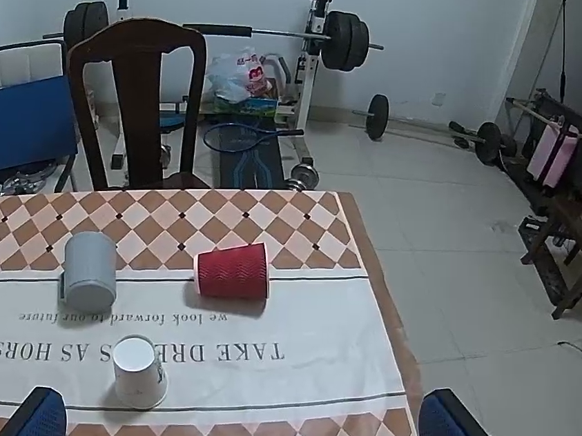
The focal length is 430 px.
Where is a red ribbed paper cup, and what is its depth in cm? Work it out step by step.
Location: (235, 272)
Opposite edges: (195, 278), (268, 270)
Span in pixels = sqrt((268 - 195)^2 + (278 - 270)^2) = 73 px
Actual span ≈ 10.5 cm
Depth = focal length * actual span / span in pixels = 430 * 10.5 / 73 = 61.8 cm
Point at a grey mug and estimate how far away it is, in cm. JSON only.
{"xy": [89, 279], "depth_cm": 56.0}
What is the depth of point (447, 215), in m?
2.042
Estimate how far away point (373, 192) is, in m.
2.097
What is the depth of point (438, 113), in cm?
259.4
